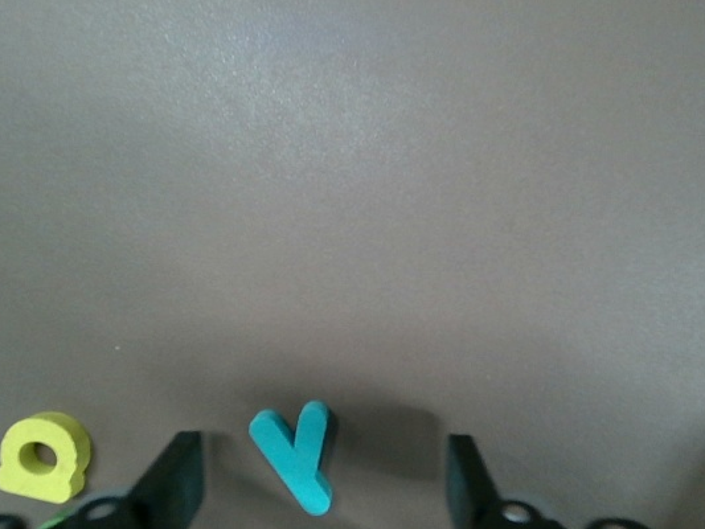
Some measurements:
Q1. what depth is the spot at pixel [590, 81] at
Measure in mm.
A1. Approximately 152 millimetres

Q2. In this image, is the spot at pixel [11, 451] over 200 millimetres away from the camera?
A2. No

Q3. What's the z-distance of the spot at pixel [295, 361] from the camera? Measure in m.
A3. Approximately 0.159 metres

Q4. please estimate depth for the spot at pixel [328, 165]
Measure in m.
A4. Approximately 0.157 metres

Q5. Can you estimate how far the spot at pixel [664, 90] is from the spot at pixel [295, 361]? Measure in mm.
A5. Approximately 139 millimetres

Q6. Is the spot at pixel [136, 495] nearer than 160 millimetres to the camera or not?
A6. Yes

